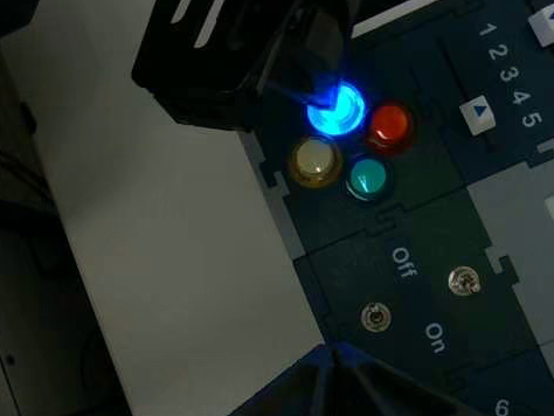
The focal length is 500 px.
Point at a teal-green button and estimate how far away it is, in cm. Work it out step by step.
Position in the image: (369, 175)
Edge pixels: (361, 198), (374, 160)
Size in pixels = sqrt((374 - 361)^2 + (198 - 160)^2) = 40 px
Actual size ≈ 2.3 cm
Depth = focal length * actual size / size in pixels = 500 * 2.3 / 40 = 28.8 cm
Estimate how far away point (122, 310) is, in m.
0.391
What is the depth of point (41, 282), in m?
0.496
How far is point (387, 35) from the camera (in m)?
0.293
